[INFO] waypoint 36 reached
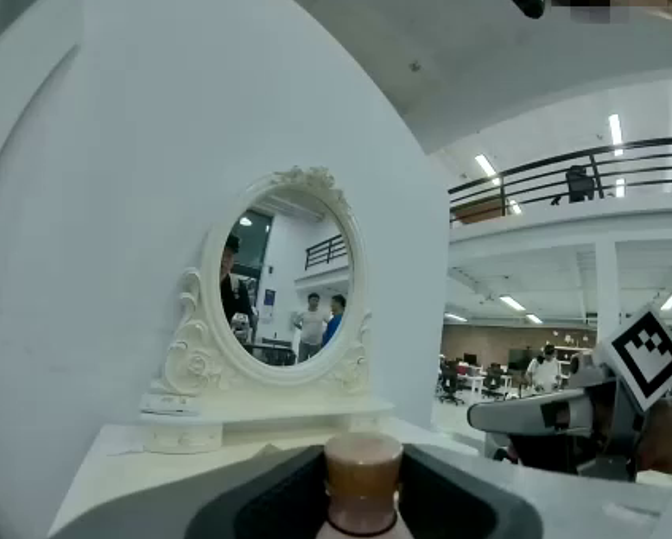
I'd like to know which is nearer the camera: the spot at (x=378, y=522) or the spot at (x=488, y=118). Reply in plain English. Between the spot at (x=488, y=118) and the spot at (x=378, y=522), the nearer to the camera turns out to be the spot at (x=378, y=522).
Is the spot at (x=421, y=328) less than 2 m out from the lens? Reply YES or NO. YES.
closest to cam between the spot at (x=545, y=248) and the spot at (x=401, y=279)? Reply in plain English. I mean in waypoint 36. The nearer to the camera, of the spot at (x=545, y=248) and the spot at (x=401, y=279), is the spot at (x=401, y=279).
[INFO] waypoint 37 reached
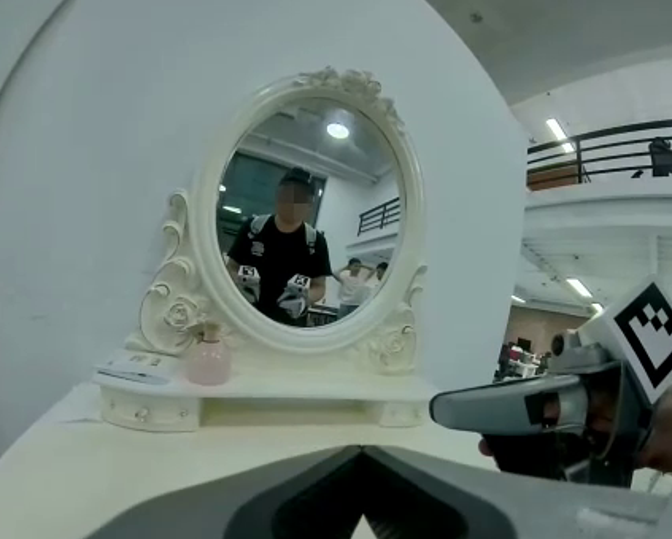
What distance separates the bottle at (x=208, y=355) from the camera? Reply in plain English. From the lens, the bottle at (x=208, y=355) is about 0.36 m away.
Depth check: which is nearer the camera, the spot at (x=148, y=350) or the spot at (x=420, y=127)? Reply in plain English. Of the spot at (x=420, y=127) and the spot at (x=148, y=350), the one nearer the lens is the spot at (x=148, y=350).
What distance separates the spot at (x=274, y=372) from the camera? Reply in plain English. The estimated depth of the spot at (x=274, y=372) from the camera is 0.47 m.
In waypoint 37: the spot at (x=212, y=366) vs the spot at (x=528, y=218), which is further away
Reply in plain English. Ranking the spot at (x=212, y=366) and the spot at (x=528, y=218) by depth, the farther comes out as the spot at (x=528, y=218).
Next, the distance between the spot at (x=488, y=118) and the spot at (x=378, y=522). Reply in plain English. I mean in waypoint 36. The distance of the spot at (x=488, y=118) from the spot at (x=378, y=522) is about 4.91 m.
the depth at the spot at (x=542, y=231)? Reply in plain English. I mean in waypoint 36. The distance between the lens and the spot at (x=542, y=231) is 2.29 m.
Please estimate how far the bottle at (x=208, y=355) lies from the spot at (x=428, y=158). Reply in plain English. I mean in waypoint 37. Straight-line distance, the bottle at (x=208, y=355) to the spot at (x=428, y=158): 0.74 m.
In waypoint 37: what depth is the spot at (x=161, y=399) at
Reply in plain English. The range from the camera to the spot at (x=161, y=399) is 0.30 m.
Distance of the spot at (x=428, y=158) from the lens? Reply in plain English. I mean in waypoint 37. The spot at (x=428, y=158) sits 0.68 m from the camera.
